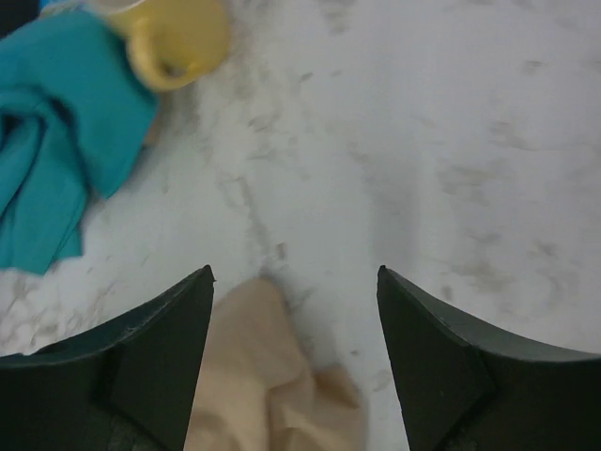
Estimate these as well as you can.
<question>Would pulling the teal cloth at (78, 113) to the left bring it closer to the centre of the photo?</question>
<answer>no</answer>
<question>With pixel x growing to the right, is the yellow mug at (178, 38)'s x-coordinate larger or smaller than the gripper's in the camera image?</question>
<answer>smaller</answer>
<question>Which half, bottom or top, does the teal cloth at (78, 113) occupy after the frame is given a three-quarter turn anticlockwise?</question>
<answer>top</answer>
